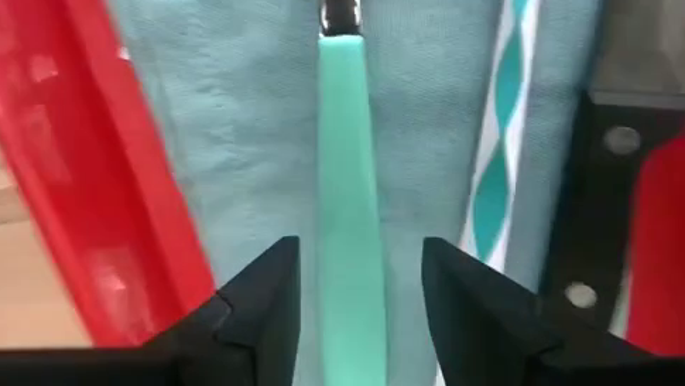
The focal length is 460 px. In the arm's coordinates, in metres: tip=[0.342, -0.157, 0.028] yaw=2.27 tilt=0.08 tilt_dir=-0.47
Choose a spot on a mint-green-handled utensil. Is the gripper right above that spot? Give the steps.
Mint-green-handled utensil: pixel (350, 208)
Going straight down, the gripper lands at: (368, 237)
Error right in the picture ~ -0.005 m
Error up in the picture ~ 0.008 m
Picture right, in the arm's axes = (cos(yaw), sin(yaw)) = (cos(2.27), sin(2.27)) = (-0.644, 0.765)
Picture up, in the arm's axes = (-sin(yaw), cos(yaw)) = (-0.765, -0.644)
Move = error right * picture right + error up * picture up = -0.005 * (-0.644, 0.765) + 0.008 * (-0.765, -0.644) = (-0.003, -0.009) m
New position = tip + move = (0.342, -0.157) + (-0.003, -0.009) = (0.339, -0.166) m
Length of the move = sqrt((-0.003)**2 + (-0.009)**2) = 0.009 m
Lined up (within 0.02 m)? 0.009 < 0.02, so yes
